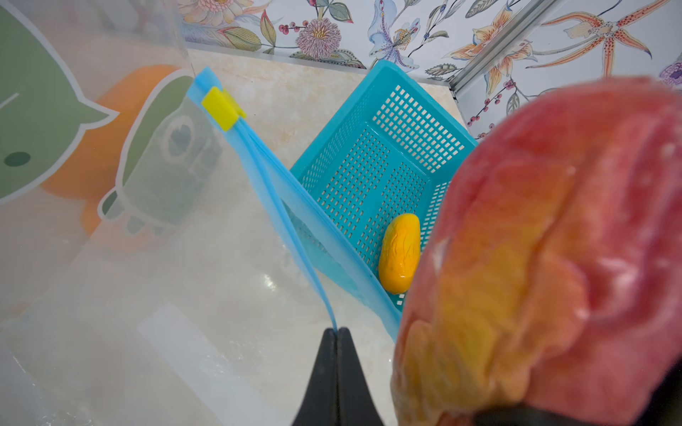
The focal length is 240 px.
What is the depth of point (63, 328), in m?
0.226
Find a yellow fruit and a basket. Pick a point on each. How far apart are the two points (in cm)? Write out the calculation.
Yellow fruit: at (400, 254), depth ≈ 34.9 cm
Basket: at (351, 173), depth ≈ 42.0 cm
Gap across the image ≈ 13.8 cm
Depth gap = 42.0 − 34.9 = 7.1 cm
Total distance = √(gap across the image² + depth gap²) = √(13.8² + 7.1²) = 15.5 cm
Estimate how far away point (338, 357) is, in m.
0.077
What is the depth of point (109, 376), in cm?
22.9
